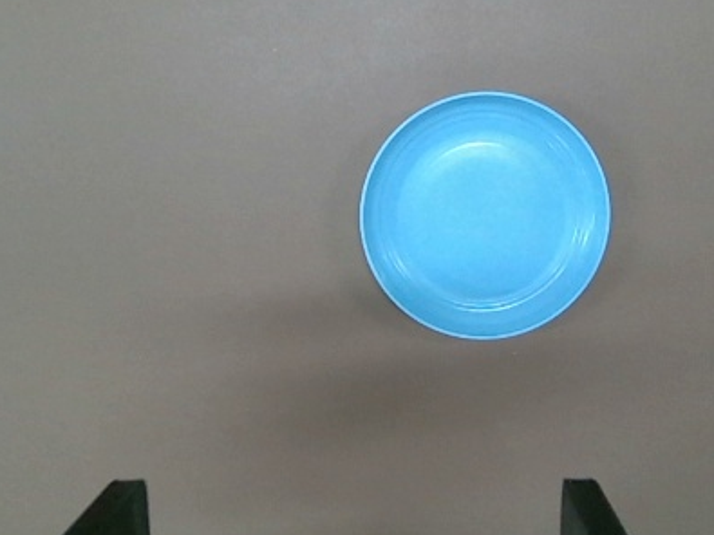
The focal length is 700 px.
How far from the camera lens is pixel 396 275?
566 mm

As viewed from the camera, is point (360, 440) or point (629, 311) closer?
point (629, 311)

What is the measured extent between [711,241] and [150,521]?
1.775 ft

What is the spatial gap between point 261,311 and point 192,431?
0.406 ft

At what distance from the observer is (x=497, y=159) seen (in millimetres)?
555

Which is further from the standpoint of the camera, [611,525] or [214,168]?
[214,168]

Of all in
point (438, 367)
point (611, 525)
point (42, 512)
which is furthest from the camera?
point (42, 512)

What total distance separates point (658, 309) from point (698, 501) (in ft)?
0.58

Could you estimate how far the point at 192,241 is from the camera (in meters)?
0.59

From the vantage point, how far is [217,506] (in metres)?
0.64

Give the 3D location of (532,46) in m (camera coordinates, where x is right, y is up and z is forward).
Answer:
(0.139, 0.176, 0.540)

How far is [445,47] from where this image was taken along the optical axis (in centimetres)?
54.6

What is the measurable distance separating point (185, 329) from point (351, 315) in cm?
14.2

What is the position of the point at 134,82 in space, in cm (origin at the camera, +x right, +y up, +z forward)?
(-17.9, 15.0, 56.9)

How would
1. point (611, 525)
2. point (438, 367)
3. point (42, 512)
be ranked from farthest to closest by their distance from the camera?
1. point (42, 512)
2. point (438, 367)
3. point (611, 525)

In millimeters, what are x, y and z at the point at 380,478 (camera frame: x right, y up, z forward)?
(21, -183, 620)

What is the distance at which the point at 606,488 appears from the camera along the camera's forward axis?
0.61 meters

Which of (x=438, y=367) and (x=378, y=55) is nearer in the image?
(x=378, y=55)

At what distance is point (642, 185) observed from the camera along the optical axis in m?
0.56

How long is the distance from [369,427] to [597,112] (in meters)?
0.33

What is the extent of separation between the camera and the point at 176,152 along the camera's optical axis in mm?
578

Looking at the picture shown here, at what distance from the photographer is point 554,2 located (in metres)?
0.53

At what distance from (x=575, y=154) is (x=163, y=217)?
1.112ft
